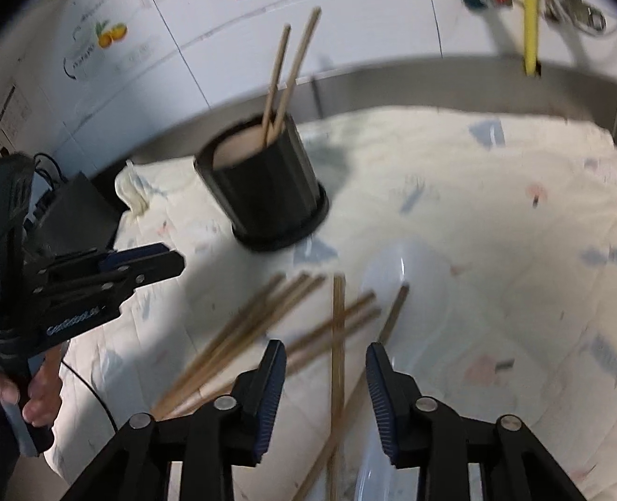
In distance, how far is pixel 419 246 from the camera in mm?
242

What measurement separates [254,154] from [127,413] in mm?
288

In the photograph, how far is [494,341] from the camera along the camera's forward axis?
0.167 meters

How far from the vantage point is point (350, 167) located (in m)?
0.346

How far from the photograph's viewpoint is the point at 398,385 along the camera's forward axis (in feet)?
0.281

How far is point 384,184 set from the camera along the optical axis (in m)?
0.307

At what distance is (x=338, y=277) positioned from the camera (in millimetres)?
248

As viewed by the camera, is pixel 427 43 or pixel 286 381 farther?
pixel 427 43

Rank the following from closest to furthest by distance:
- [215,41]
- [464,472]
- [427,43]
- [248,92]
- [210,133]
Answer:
[464,472]
[427,43]
[215,41]
[248,92]
[210,133]

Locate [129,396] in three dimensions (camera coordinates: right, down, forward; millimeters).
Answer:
(-197, 152, 238)

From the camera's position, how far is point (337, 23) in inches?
10.56

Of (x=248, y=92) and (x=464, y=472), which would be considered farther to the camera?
(x=248, y=92)

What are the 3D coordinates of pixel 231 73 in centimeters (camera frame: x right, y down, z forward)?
(-10.9, -24.6, 33.5)

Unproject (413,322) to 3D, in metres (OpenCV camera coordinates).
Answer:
(0.078, 0.054, 0.200)

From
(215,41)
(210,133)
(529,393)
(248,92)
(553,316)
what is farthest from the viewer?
(210,133)

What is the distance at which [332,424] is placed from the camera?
0.169 m

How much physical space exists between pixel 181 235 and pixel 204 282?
11.4 centimetres

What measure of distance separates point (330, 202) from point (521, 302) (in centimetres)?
21.8

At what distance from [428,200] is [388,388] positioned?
23.2 cm

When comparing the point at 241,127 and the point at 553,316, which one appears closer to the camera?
the point at 553,316

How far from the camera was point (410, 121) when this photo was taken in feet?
1.030

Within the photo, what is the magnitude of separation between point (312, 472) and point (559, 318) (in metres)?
0.213

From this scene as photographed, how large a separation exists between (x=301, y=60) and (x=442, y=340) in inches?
10.38
